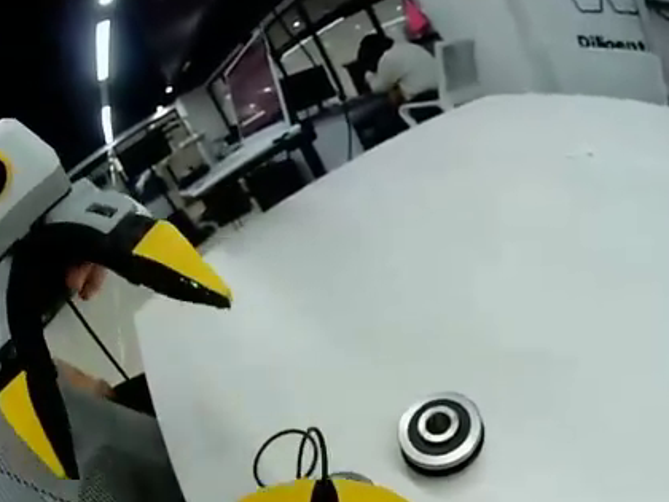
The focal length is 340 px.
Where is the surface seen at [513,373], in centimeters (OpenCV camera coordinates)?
(10.4, 6.6, 16.4)

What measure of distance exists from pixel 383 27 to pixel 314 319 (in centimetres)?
376.5

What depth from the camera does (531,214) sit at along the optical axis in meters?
0.30

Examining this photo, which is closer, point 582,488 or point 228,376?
point 582,488

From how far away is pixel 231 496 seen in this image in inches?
6.15

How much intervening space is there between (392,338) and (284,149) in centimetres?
60.7

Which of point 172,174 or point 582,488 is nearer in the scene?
point 582,488

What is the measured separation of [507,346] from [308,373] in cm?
13.8

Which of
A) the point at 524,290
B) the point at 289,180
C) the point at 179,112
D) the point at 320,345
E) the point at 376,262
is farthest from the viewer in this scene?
the point at 179,112

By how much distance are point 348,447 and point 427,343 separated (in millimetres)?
86

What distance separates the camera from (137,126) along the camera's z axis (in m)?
4.39

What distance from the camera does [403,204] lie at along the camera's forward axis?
41.6 cm

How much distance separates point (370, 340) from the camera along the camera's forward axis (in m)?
0.23

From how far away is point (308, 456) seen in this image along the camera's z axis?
0.550 ft

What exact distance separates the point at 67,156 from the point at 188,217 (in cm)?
262.6

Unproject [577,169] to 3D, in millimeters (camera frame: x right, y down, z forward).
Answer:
(307, -119, 342)

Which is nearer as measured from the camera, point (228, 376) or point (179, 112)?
point (228, 376)

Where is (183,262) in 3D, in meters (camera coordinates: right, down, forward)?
(-0.063, 0.003, 0.132)

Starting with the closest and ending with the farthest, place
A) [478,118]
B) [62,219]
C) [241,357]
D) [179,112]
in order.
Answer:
1. [62,219]
2. [241,357]
3. [478,118]
4. [179,112]

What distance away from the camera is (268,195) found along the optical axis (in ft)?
8.99

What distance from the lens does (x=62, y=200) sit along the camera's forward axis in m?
0.15

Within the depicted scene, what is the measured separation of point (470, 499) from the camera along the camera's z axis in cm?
11.4

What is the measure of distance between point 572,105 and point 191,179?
999mm
